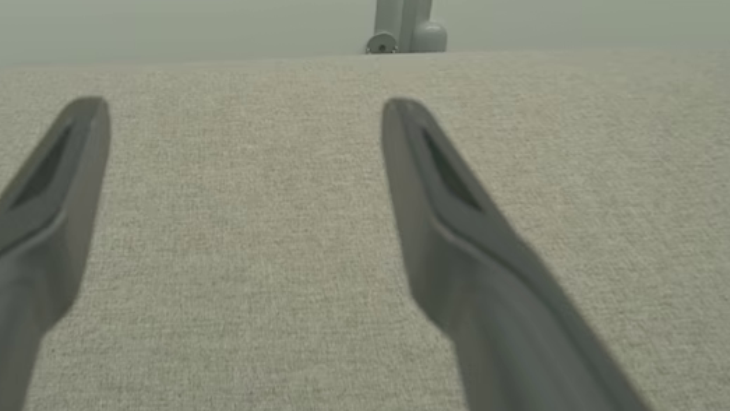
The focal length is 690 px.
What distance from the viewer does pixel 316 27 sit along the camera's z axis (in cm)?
77.1

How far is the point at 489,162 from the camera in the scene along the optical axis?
1.247ft

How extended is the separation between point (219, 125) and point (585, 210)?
0.194 metres

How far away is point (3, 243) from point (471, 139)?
342 mm

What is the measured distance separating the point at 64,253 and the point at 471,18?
79.7 centimetres

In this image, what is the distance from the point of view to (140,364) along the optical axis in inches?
10.33

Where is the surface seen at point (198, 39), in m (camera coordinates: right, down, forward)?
(-0.186, -0.188, 0.749)

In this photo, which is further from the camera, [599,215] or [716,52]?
[716,52]

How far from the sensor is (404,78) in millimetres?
458

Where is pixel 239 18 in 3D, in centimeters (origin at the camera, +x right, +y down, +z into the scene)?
(-13.7, -20.9, 74.2)

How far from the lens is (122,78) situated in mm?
430

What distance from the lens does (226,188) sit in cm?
34.2

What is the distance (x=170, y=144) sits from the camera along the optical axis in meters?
0.367

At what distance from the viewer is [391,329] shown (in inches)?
11.41

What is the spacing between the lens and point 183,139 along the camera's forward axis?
0.373 metres

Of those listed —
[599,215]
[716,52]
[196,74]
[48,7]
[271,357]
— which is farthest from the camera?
[48,7]

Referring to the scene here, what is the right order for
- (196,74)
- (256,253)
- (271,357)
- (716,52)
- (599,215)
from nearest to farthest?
(271,357) < (256,253) < (599,215) < (196,74) < (716,52)

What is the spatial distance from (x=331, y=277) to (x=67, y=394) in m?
0.117

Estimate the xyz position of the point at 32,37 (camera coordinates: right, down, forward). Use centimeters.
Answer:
(-37.0, -18.5, 70.1)

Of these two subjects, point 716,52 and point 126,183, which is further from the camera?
point 716,52

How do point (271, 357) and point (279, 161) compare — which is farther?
point (279, 161)

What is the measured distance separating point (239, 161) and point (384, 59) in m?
0.174

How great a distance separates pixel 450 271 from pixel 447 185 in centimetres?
1.2
